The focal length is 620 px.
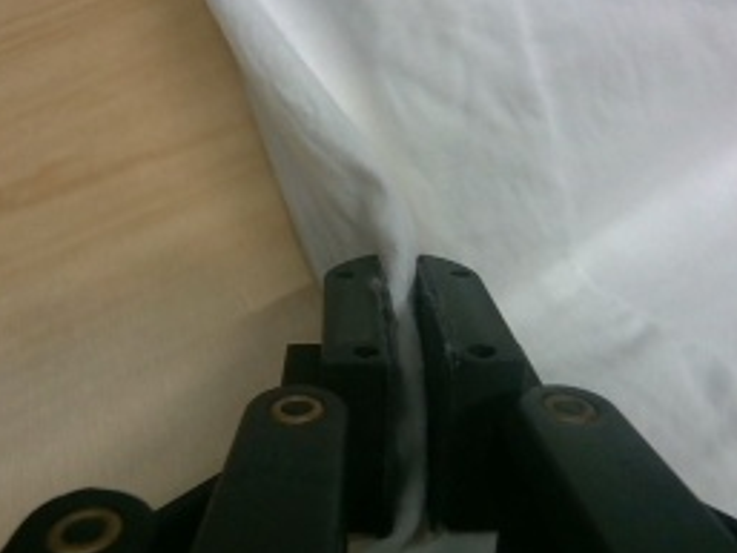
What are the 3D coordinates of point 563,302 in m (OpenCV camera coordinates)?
(0.033, 0.004, 0.107)

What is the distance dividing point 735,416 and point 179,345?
92 mm

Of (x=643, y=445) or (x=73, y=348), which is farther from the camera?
(x=73, y=348)

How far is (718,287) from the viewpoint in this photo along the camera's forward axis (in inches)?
4.29

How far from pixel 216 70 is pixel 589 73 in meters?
0.081

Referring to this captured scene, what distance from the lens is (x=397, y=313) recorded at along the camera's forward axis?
0.098 meters

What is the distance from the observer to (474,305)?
88 millimetres

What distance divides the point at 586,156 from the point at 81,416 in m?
0.105

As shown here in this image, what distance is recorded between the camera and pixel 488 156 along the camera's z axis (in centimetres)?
12.4

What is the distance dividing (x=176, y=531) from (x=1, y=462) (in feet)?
0.181

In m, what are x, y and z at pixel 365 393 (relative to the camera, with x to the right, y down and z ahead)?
(0.000, 0.015, 0.077)

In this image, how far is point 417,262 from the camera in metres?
0.103

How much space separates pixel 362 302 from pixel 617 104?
77mm

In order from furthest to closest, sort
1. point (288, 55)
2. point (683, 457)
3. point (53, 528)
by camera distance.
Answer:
point (288, 55)
point (683, 457)
point (53, 528)

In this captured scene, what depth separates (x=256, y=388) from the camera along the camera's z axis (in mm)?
110

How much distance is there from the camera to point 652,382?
0.099 m

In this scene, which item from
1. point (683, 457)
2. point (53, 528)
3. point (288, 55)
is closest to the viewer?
point (53, 528)

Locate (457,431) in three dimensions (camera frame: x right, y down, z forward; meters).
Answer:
(0.011, 0.019, 0.078)

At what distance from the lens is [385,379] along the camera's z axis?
0.253 feet

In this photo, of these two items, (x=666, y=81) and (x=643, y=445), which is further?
(x=666, y=81)

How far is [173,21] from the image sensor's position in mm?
148

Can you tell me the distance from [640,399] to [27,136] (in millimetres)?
129

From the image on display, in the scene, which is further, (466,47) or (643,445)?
(466,47)
